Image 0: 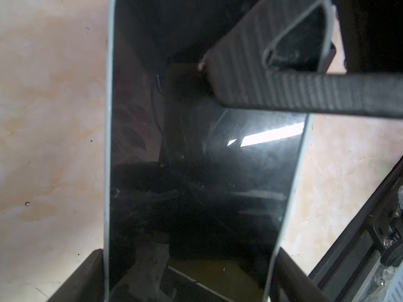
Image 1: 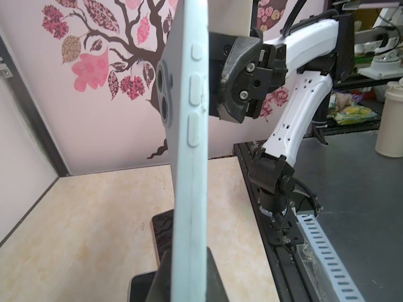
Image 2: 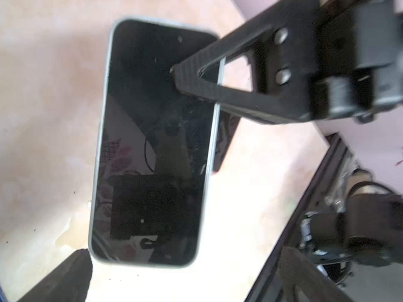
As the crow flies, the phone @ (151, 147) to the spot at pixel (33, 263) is 19 cm.
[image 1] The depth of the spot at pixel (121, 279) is 44 cm.
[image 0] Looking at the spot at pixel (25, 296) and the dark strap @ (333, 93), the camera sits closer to the dark strap @ (333, 93).
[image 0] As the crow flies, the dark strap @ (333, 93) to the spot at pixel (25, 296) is 23 cm.
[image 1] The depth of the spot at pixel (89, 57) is 64 cm.
